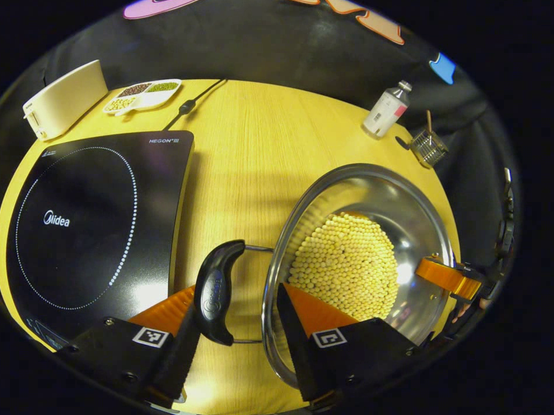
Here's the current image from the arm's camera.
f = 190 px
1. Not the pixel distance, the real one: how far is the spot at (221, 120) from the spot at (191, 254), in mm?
228
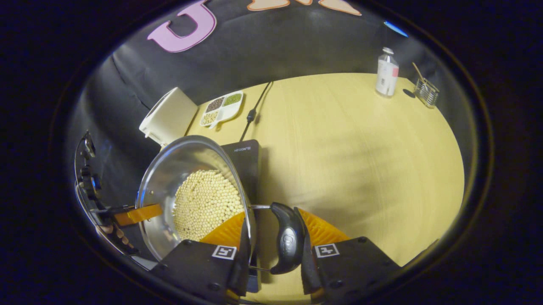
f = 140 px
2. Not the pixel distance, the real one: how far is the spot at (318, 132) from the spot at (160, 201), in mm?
373
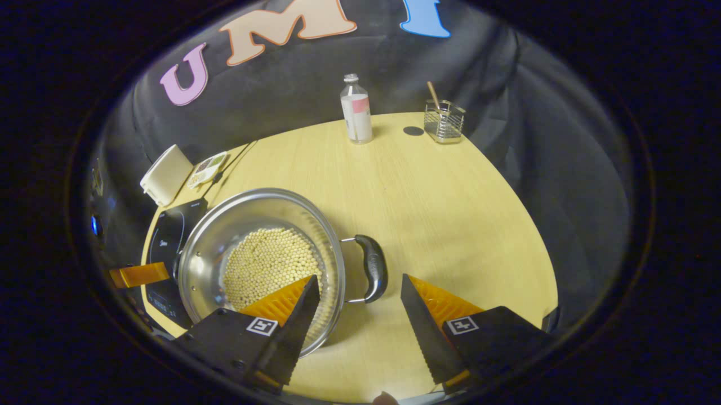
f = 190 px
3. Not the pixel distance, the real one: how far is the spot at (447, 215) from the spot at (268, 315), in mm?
277
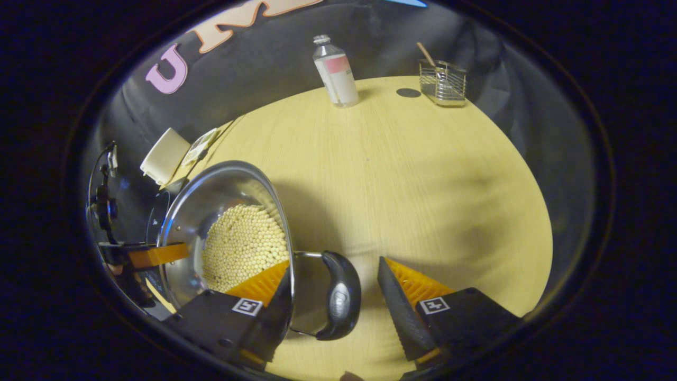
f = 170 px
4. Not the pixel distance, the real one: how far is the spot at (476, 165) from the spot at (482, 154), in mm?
34
